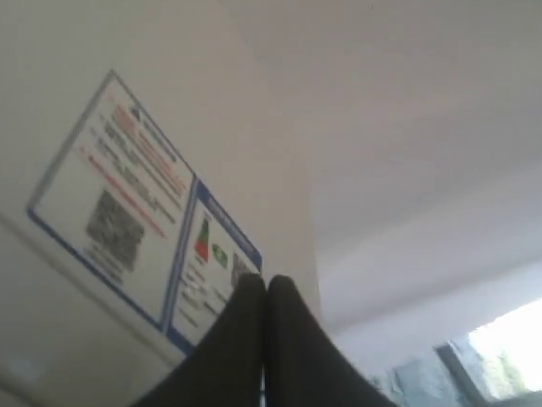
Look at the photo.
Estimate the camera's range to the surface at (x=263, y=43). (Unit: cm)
The range from the camera to the surface at (x=263, y=43) is 43.0 cm.
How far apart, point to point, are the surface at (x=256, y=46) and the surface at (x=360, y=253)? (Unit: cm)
The vector from the surface at (x=256, y=46) to the surface at (x=360, y=253) has a length of 28.2 cm.
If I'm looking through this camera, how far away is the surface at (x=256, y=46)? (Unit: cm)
The estimated depth of the surface at (x=256, y=46) from the camera is 43.1 cm.
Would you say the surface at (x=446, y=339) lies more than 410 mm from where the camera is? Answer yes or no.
yes
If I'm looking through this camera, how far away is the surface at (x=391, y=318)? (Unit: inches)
The depth of the surface at (x=391, y=318) is 25.0 in.
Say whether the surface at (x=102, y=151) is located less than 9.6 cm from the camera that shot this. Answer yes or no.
no
